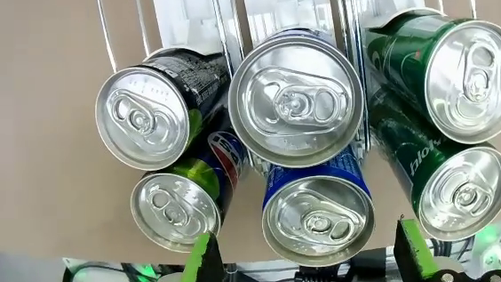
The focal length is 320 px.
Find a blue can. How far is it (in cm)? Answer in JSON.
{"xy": [318, 215], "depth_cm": 13.6}
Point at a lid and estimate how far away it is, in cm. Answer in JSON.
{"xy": [172, 209], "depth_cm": 15.9}
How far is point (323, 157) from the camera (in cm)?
12.6
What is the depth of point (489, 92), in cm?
11.3
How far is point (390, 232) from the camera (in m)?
0.311
